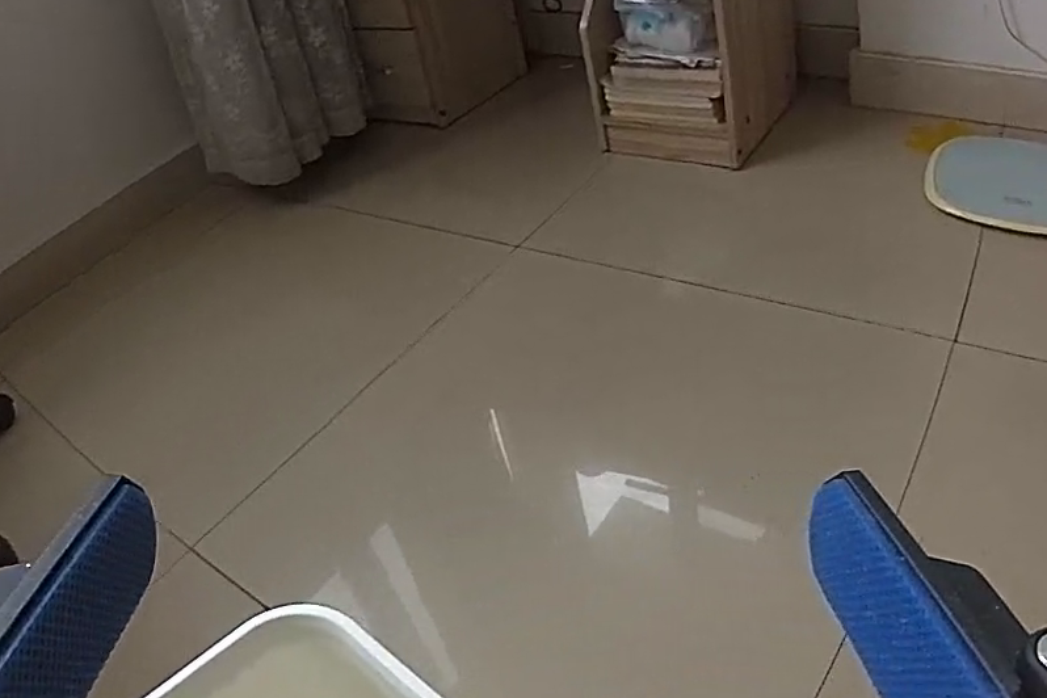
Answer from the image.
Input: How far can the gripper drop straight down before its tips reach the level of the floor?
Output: 0.489 meters
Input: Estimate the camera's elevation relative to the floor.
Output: 0.588 meters
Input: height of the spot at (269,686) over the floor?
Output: 0.243 meters
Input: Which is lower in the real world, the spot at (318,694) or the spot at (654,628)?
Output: The spot at (654,628)
